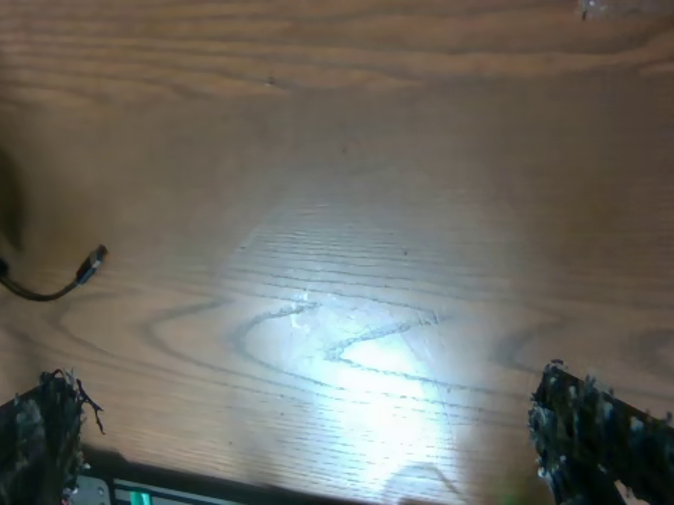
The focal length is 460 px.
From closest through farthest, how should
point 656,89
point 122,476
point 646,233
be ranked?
point 656,89 < point 646,233 < point 122,476

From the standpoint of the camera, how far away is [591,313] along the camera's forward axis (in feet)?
1.188

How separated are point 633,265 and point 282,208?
0.877 feet

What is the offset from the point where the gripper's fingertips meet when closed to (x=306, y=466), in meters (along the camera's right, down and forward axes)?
(-0.021, 0.174, 0.347)

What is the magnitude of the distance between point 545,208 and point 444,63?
0.130 m

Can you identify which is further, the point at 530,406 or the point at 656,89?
the point at 530,406

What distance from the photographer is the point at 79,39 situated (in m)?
0.381

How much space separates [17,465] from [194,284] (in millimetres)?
353

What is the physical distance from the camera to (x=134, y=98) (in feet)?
1.262

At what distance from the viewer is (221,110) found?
0.374 metres

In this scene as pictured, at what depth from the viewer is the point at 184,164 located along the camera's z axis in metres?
0.391

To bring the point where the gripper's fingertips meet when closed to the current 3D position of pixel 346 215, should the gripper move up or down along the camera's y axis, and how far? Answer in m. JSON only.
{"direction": "up", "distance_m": 0.065}

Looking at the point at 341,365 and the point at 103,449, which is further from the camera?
the point at 103,449

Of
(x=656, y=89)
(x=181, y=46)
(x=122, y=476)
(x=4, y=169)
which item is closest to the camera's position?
(x=656, y=89)

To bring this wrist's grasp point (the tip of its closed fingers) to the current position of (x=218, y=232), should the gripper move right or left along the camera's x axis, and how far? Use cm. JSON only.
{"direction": "left", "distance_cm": 9.7}

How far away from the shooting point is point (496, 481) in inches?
16.12

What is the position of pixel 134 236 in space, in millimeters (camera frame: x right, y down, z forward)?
(-193, -15, 416)

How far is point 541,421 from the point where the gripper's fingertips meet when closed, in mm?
51

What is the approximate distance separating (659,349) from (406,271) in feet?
0.632

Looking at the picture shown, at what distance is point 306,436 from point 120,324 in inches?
8.52

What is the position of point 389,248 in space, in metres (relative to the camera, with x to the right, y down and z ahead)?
(0.042, -0.003, 0.377)

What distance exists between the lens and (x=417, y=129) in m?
0.352

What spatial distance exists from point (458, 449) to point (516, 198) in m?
0.222

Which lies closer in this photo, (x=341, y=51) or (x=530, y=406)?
(x=341, y=51)

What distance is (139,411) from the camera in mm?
464

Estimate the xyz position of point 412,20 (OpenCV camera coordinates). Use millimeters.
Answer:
(54, -169, 335)

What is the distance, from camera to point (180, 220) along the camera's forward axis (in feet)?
1.324
